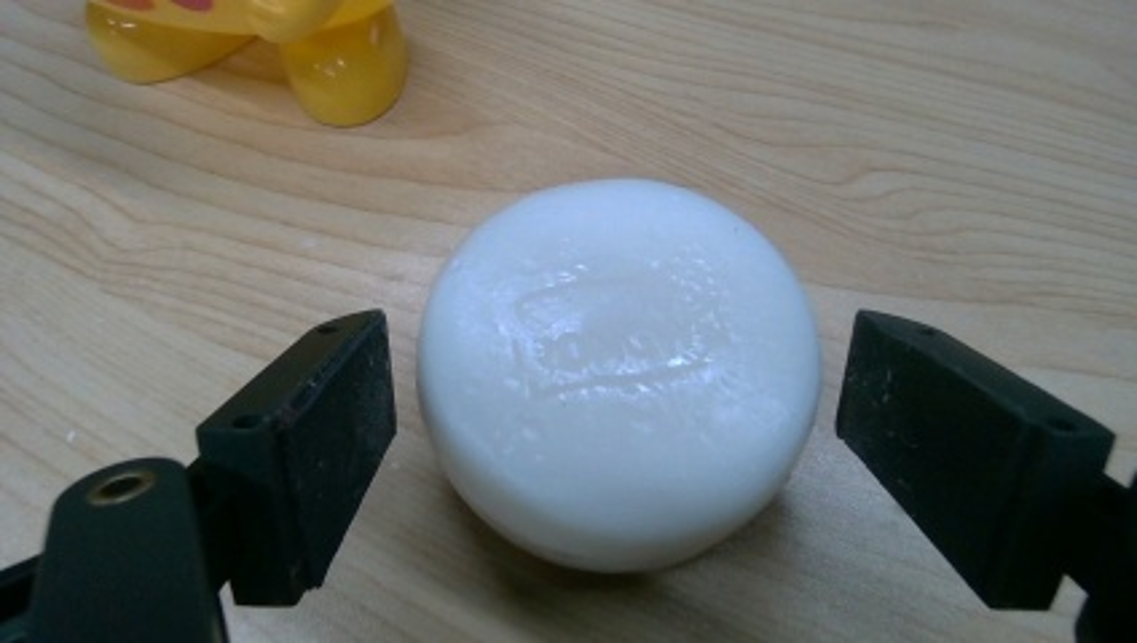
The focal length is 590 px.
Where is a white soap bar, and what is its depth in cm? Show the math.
Pixel: (618, 368)
Edges: (419, 376), (819, 376)
Size in pixels = 819 - 419 = 400 px
Real size ≈ 6.1 cm
Depth = focal length · real size / size in pixels = 590 · 6.1 / 400 = 9.0 cm
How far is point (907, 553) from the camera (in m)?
0.11
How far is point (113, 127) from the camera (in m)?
0.16
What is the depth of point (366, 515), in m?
0.11
